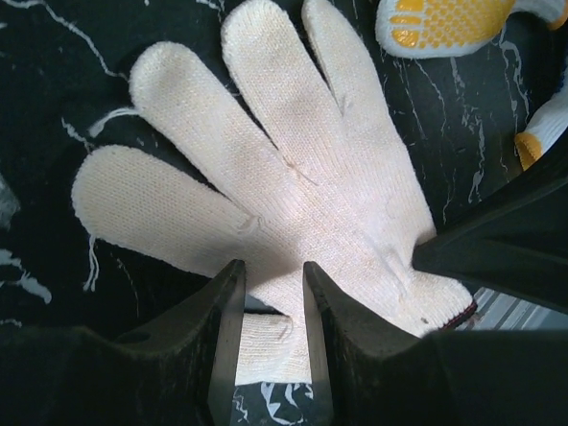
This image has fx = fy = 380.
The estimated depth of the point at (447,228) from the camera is 199 millimetres.
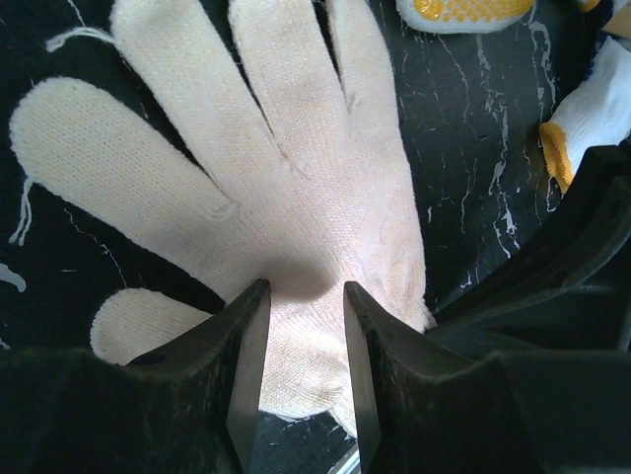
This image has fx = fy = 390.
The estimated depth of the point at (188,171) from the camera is 121 millimetres.
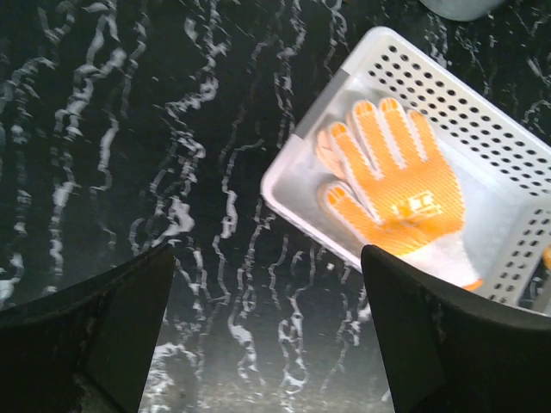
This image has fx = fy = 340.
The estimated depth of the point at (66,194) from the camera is 355 millimetres.
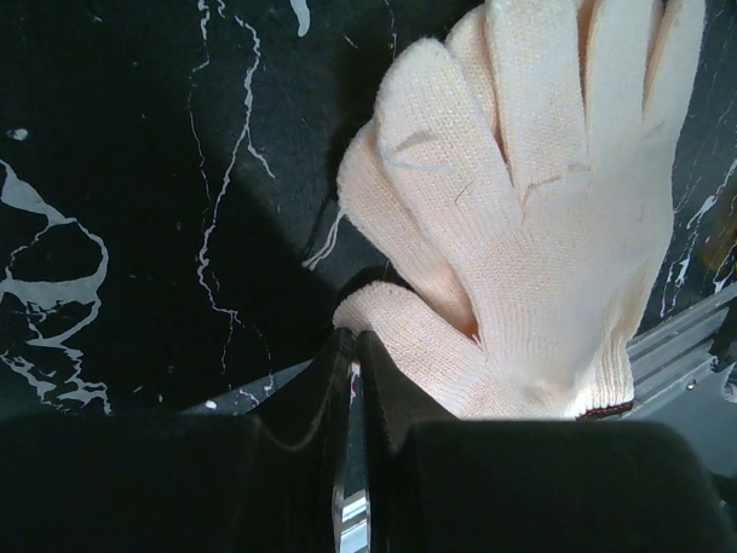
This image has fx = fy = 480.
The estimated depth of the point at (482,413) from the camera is 182 millimetres.
